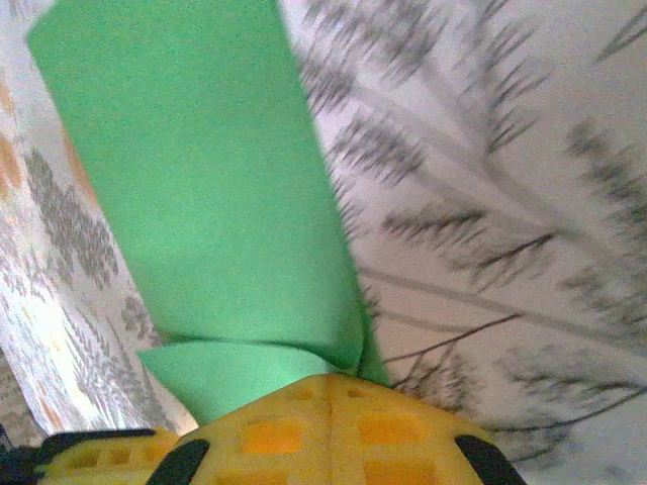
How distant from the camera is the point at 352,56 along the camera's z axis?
0.205 feet

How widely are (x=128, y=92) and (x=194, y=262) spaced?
0.050m

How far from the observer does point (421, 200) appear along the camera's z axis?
6.3 centimetres

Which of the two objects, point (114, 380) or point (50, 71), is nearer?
point (50, 71)

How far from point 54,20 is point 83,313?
14.8 cm

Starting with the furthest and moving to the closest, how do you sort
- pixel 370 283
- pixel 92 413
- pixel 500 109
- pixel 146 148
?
pixel 92 413 > pixel 146 148 > pixel 370 283 > pixel 500 109

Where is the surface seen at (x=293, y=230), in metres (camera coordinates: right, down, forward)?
(-0.007, -0.002, 0.085)

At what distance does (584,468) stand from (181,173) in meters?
0.105

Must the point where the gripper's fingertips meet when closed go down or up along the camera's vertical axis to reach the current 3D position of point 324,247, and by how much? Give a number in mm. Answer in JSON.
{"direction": "up", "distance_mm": 35}

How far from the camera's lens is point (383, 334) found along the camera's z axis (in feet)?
0.257

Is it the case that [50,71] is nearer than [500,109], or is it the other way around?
[500,109]

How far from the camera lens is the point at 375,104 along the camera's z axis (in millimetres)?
63

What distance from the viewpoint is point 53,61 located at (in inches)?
5.16

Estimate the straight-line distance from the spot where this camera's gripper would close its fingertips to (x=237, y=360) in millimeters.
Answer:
37

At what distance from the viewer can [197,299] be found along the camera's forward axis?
0.400ft

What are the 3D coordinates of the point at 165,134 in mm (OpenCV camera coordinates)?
(-42, -28, 103)

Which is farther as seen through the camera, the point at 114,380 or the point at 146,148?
the point at 114,380

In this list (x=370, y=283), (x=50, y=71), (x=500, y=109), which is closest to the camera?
(x=500, y=109)

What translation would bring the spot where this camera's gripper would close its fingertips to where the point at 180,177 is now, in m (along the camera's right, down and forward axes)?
(-0.040, -0.053, 0.012)

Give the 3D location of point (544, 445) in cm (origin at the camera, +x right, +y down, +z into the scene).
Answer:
(3.6, 3.3, 6.4)

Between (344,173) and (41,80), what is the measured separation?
13.7cm

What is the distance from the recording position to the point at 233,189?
0.093 meters

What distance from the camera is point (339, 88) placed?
0.066 meters

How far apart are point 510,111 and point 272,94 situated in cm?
4.4

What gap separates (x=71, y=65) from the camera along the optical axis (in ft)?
0.407

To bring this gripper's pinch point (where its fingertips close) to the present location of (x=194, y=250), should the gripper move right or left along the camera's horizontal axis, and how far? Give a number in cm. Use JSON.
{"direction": "left", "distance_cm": 3.9}

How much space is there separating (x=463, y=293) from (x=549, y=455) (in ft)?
0.099
